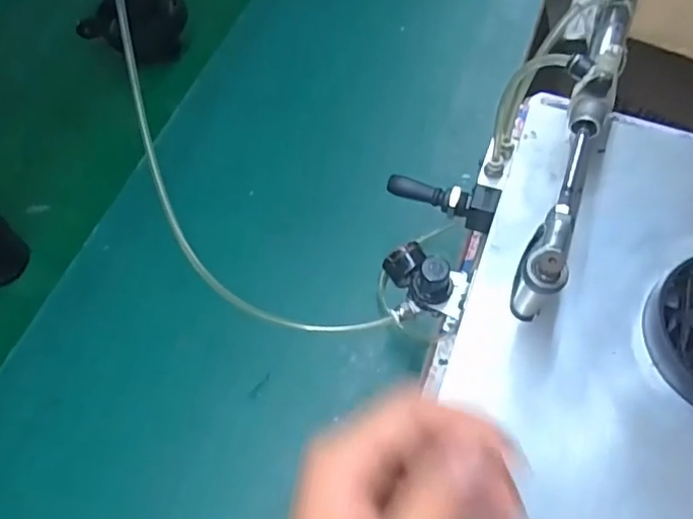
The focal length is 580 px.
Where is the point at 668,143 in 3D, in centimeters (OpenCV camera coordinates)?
(23.0, -8.3, 41.3)

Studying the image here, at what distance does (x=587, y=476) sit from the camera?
0.31m

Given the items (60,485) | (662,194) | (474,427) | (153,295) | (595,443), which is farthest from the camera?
(153,295)

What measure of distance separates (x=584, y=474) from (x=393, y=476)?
148 mm

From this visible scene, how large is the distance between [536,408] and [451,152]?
35.4cm

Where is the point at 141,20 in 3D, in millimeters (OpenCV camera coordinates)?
(-235, -274, 665)

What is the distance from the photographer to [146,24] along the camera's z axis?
2.204 ft

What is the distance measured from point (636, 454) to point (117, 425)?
1.295 feet

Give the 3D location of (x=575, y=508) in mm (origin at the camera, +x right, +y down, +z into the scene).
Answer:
(120, 130, 305)

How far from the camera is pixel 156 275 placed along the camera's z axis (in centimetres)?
53.8

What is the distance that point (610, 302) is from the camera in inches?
13.97

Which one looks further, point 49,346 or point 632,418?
point 49,346

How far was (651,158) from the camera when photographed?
40.5cm

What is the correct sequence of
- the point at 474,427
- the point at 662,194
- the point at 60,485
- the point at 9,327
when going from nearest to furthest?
1. the point at 474,427
2. the point at 662,194
3. the point at 60,485
4. the point at 9,327

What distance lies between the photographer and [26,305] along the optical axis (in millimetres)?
603

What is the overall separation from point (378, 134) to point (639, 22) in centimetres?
33.3

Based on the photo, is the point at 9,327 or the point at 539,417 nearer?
the point at 539,417

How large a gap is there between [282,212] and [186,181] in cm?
9.9

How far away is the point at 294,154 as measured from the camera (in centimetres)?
63.2

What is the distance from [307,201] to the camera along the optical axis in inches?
23.78

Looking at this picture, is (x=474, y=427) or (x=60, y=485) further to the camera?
(x=60, y=485)

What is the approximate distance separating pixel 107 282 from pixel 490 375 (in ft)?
1.19

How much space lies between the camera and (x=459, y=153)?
2.029 feet
